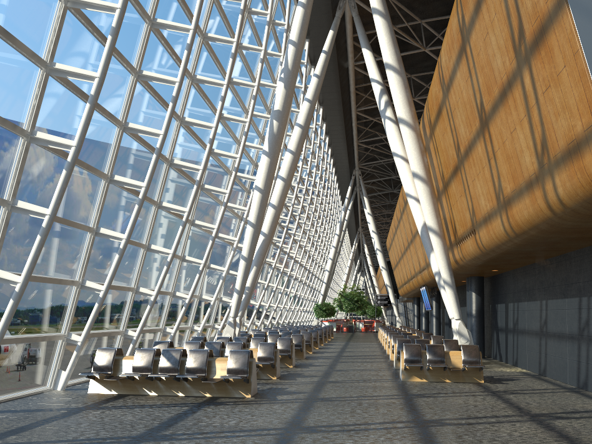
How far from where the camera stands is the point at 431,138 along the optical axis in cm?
1673

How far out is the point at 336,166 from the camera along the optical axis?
47.2m

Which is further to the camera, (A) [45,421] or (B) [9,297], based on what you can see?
(B) [9,297]

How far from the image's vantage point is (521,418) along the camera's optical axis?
8165 mm

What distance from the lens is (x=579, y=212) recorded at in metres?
8.17

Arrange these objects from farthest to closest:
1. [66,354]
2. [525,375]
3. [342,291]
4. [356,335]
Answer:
[342,291], [356,335], [525,375], [66,354]

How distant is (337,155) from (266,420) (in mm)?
37365

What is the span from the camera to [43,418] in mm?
7836

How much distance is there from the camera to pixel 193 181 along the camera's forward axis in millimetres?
16079

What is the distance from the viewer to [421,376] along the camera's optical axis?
12832 mm

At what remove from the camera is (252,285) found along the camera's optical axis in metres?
19.5

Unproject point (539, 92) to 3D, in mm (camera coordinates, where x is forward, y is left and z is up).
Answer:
(8120, -3464, 1832)

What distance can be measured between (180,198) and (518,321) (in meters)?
10.7

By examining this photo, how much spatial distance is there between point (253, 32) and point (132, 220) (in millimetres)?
9923

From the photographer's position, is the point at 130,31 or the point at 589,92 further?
the point at 130,31

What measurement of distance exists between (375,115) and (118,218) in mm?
34004

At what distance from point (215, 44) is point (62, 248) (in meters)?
7.87

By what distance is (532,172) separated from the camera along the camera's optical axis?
906 cm

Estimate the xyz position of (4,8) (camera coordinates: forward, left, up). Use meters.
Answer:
(7.90, 4.00, 2.91)

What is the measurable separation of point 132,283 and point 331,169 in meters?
31.8

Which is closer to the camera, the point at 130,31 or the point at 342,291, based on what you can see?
the point at 130,31

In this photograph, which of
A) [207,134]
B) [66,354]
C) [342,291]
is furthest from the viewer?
[342,291]

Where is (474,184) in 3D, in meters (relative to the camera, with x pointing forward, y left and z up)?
(12.93, -4.12, 0.85)
